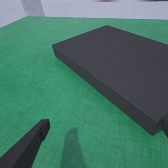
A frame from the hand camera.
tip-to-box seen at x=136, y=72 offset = 5 cm to the right / 3 cm up / 7 cm forward
